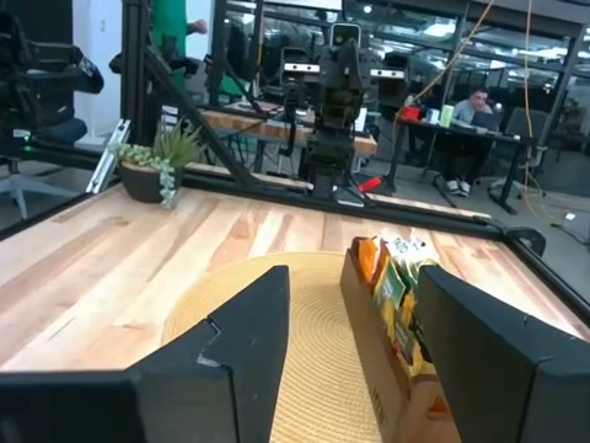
Q1. Depth to the point at (151, 294), please. Give it in centimetres. Roughly is fine. Spell it out.
A1. forty-two centimetres

Q2. What depth would a depth sensor at the camera report for the point at (392, 273) (centimetres)? Roughly is fine. Spell it out.
A2. thirty-six centimetres

Q3. Distance from the point at (76, 223) to the point at (108, 175) (centimetres)? Roughly is fine. Spell it out.
A3. seventeen centimetres

Q4. What's the camera's distance to the point at (108, 175) (centimetres)? Roughly is fine. Spell it out.
A4. seventy centimetres

Q5. How far away from the viewer does the point at (231, 119) sit (centimetres)? Roughly is fine. Spell it out.
A5. one hundred seventy-three centimetres

Q6. Is the point at (438, 158) in front of the point at (76, 223), as seen from the camera? True or false?
A6. false

Q7. what's the real distance the point at (486, 149) to the point at (438, 158)
Give it in centimetres. Roughly is fine. Spell it out.
A7. fifty-two centimetres

